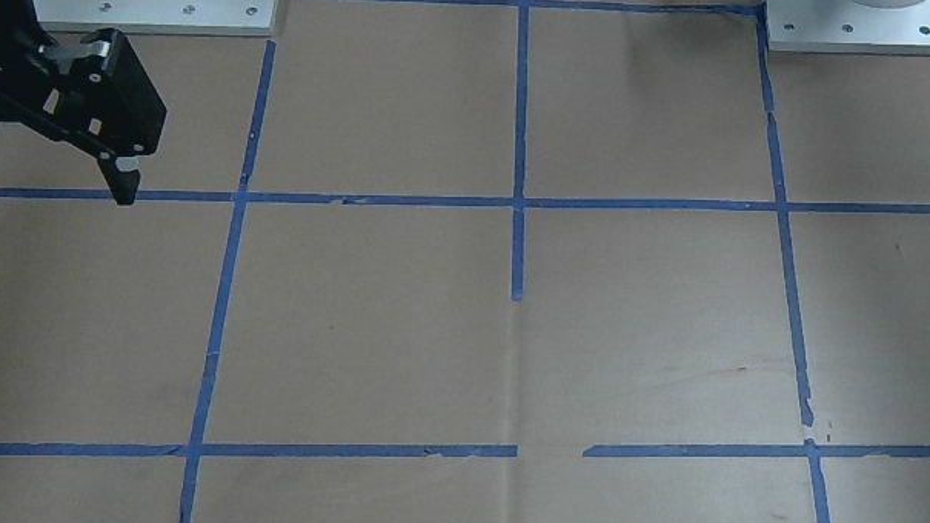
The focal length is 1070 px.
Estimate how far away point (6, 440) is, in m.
0.836
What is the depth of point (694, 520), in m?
0.830
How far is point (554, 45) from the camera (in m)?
1.069
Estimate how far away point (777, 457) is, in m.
0.863
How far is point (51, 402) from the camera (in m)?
0.859
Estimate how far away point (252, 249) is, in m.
0.938
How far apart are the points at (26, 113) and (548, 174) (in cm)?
53.8
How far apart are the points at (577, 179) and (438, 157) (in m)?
0.130
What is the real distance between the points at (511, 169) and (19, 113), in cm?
52.8
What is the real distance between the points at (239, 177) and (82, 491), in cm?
30.6
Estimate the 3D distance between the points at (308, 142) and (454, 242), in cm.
17.6
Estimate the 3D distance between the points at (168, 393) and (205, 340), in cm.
5.4
